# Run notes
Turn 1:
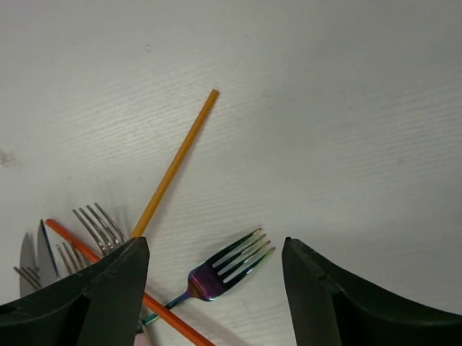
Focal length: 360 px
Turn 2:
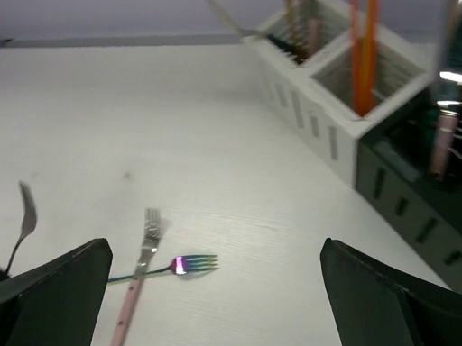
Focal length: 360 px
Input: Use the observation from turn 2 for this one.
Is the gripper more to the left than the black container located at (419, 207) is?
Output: Yes.
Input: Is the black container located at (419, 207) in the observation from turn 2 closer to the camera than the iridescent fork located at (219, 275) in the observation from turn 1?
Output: No.
